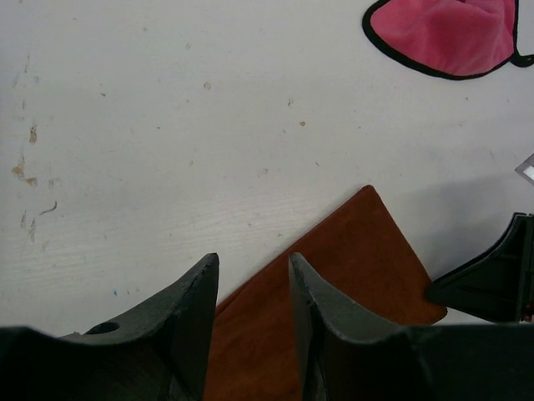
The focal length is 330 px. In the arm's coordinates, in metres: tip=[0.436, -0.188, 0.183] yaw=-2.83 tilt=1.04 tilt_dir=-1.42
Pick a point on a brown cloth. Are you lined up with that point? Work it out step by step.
Brown cloth: at (356, 248)
Going straight down, the gripper lands at: (214, 258)
Gap right in the picture ≈ 0.147 m
Gap up in the picture ≈ 0.012 m
Picture right, in the arm's axes = (cos(yaw), sin(yaw)) = (cos(-2.83), sin(-2.83)) = (-0.952, -0.307)
Picture up, in the arm's axes = (-sin(yaw), cos(yaw)) = (0.307, -0.952)
Move = gap right · picture right + gap up · picture up = 0.147 · (-0.952, -0.307) + 0.012 · (0.307, -0.952) = (-0.136, -0.057) m
New position = tip + move = (0.436, -0.188) + (-0.136, -0.057) = (0.300, -0.245) m
Length of the move = √((-0.136)² + (-0.057)²) = 0.147 m
Lined up (within 0.02 m)? 0.147 ≥ 0.02, so no
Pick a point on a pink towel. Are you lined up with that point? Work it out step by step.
Pink towel: at (453, 39)
Going straight down, the gripper lands at: (214, 258)
Gap right in the picture ≈ 0.268 m
Gap up in the picture ≈ 0.258 m
Picture right, in the arm's axes = (cos(yaw), sin(yaw)) = (cos(-2.83), sin(-2.83)) = (-0.952, -0.307)
Picture up, in the arm's axes = (-sin(yaw), cos(yaw)) = (0.307, -0.952)
Move = gap right · picture right + gap up · picture up = 0.268 · (-0.952, -0.307) + 0.258 · (0.307, -0.952) = (-0.176, -0.328) m
New position = tip + move = (0.436, -0.188) + (-0.176, -0.328) = (0.260, -0.516) m
Length of the move = √((-0.176)² + (-0.328)²) = 0.372 m
Lined up (within 0.02 m)? 0.372 ≥ 0.02, so no
